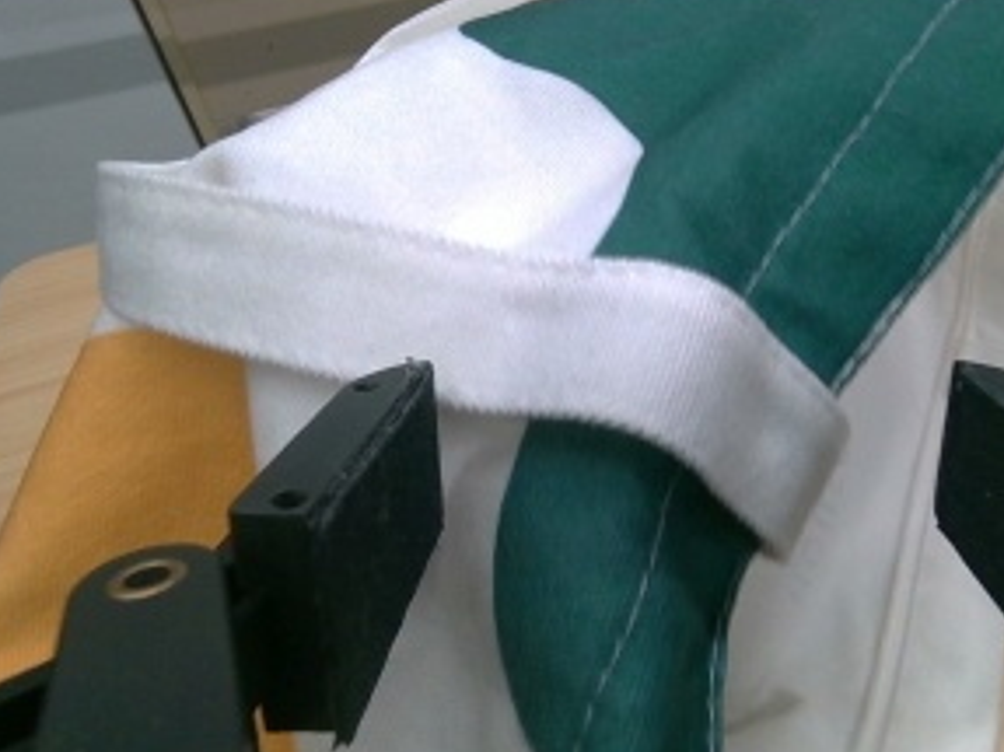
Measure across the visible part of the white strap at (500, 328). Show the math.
Real size: about 12.4 cm
Opposite edges: (101, 184), (838, 451)
Size in the image = sqrt((838 - 101)^2 + (451 - 184)^2) = 784 px
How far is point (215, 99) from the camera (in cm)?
129.1
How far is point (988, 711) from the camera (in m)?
0.222
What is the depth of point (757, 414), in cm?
9.6
